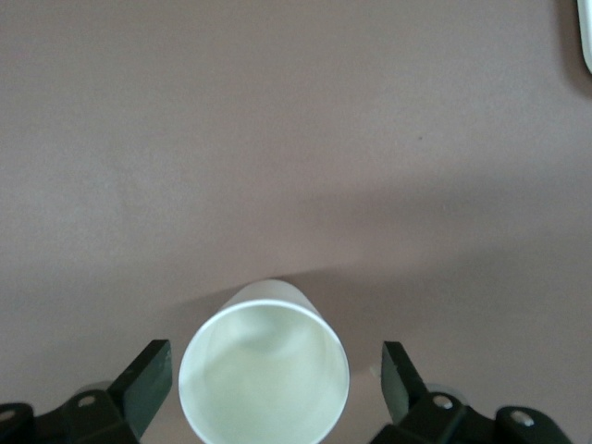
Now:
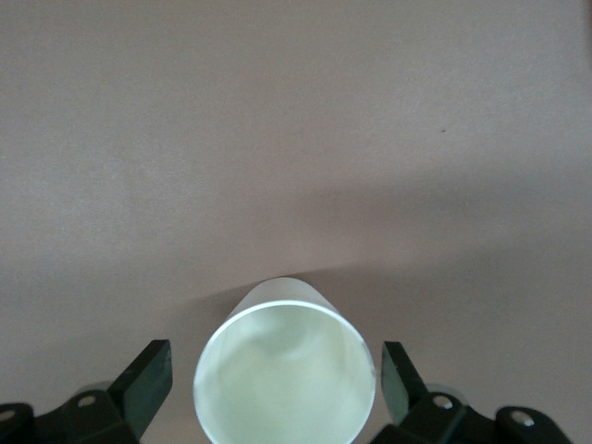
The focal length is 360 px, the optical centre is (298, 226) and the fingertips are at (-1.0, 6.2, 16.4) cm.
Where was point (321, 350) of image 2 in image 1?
[302, 348]
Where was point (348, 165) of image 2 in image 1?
[330, 171]
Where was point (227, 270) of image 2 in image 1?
[215, 273]
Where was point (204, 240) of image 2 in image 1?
[194, 245]
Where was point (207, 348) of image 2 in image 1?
[191, 347]
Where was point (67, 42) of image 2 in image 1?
[63, 58]
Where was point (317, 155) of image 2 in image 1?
[300, 163]
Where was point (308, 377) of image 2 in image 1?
[291, 375]
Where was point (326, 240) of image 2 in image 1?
[310, 244]
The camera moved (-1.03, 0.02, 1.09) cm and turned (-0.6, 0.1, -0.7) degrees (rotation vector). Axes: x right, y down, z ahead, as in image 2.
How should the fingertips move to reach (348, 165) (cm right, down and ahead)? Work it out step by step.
Match in image 1: (330, 171)
Lens distortion: small
With the camera's turn undone = (330, 171) rotated by (0.6, -0.1, 0.7) degrees = (330, 168)
Parallax in x = 330 - 348 = -18 px
Pixels from centre = 330 - 298 = 32 px
Depth = (focal length * move right - pixels from centre * move ahead) / parallax = (360 * (-1.03) - 32 * 1.09) / (-18) = (-370.8 - 34.88) / (-18) = -405.68 / (-18) = 22.5 cm
Right of the camera = (x - centre x) * depth / focal length = (348 - 298) * 22.5 / 360 = 3.1 cm
Down from the camera = (y - centre y) * depth / focal length = (165 - 226) * 22.5 / 360 = -3.8 cm
Offset = (right, down, depth) - fingertips = (3.1, -3.8, 22.5) - (-1.0, 6.2, 16.4) = (4.1, -10.0, 6.1) cm
Between the fingers? no
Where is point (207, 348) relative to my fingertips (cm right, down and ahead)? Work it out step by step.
Match in image 1: (191, 347)
Lens distortion: small
With the camera's turn undone = (191, 347) rotated by (0.6, -0.1, 0.7) degrees = (189, 342)
Parallax in x = 189 - 207 = -18 px
Pixels from centre = 189 - 298 = -109 px
Depth = (focal length * move right - pixels from centre * move ahead) / parallax = (360 * (-1.03) - (-109) * 1.09) / (-18) = (-370.8 - (-118.81)) / (-18) = -251.99 / (-18) = 14.0 cm
Right of the camera = (x - centre x) * depth / focal length = (207 - 298) * 14.0 / 360 = -3.5 cm
Down from the camera = (y - centre y) * depth / focal length = (348 - 226) * 14.0 / 360 = 4.7 cm
Offset = (right, down, depth) - fingertips = (-3.5, 4.7, 14.0) - (-1.0, 6.2, 16.4) = (-2.5, -1.5, -2.4) cm
Between the fingers? maybe
